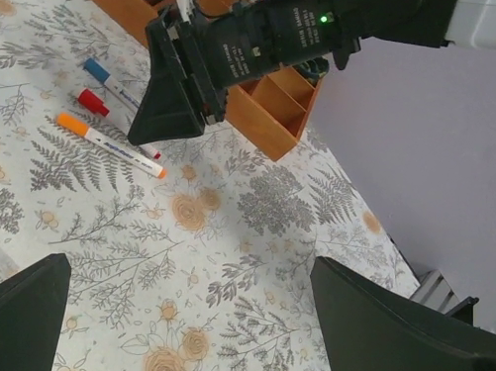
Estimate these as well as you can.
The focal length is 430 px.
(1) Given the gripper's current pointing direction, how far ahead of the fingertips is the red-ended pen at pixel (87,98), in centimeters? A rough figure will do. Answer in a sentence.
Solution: The forward distance from the fingertips along the approach axis to the red-ended pen at pixel (87,98) is 29 cm.
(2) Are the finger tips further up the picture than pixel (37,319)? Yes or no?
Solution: Yes.
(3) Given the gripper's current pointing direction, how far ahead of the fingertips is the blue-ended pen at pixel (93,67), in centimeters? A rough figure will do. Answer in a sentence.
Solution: The forward distance from the fingertips along the approach axis to the blue-ended pen at pixel (93,67) is 35 cm.
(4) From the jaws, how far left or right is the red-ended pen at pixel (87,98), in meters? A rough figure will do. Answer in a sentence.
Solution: Compared with the fingertips, the red-ended pen at pixel (87,98) sits off to the side by 0.11 m left.
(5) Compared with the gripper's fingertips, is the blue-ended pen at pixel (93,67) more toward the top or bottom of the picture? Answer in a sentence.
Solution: The blue-ended pen at pixel (93,67) is nearer the top of the picture than the gripper's fingertips.
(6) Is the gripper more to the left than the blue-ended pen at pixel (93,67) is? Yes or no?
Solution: no
